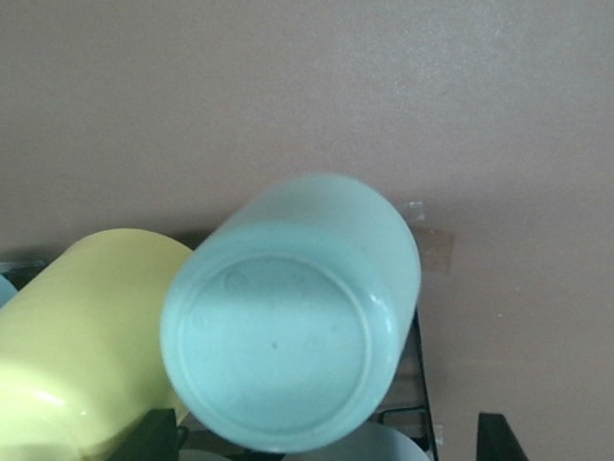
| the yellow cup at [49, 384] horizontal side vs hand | left |
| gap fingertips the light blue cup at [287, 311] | 64 mm |
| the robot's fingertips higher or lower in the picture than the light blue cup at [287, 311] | lower |
